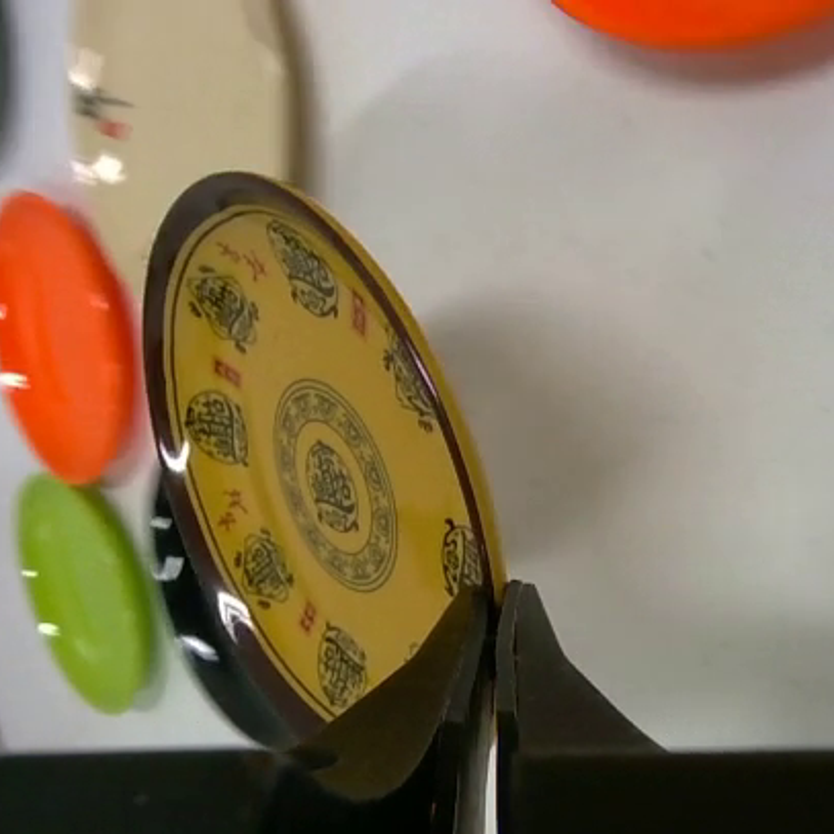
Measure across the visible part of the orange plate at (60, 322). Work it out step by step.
Real size ≈ 14.6 cm
Edge pixels: (36, 196), (85, 483)
Size in pixels = sqrt((85 - 36)^2 + (483 - 196)^2) = 291 px
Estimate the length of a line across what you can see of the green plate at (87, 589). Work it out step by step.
Real size ≈ 14.5 cm
Edge pixels: (55, 479), (122, 712)
Size in pixels = sqrt((122 - 55)^2 + (712 - 479)^2) = 242 px
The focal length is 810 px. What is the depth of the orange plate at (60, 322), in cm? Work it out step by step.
Distance from the camera = focal length * real size / size in pixels = 810 * 14.6 / 291 = 40.6 cm
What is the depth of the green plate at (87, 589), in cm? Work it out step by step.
Distance from the camera = focal length * real size / size in pixels = 810 * 14.5 / 242 = 48.5 cm
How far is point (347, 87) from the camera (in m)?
0.269
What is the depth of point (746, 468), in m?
0.213
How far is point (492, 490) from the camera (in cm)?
27.1
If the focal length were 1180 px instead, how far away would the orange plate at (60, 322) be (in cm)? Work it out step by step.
Distance from the camera = focal length * real size / size in pixels = 1180 * 14.6 / 291 = 59.2 cm
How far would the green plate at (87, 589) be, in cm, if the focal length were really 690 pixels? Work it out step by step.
Distance from the camera = focal length * real size / size in pixels = 690 * 14.5 / 242 = 41.3 cm
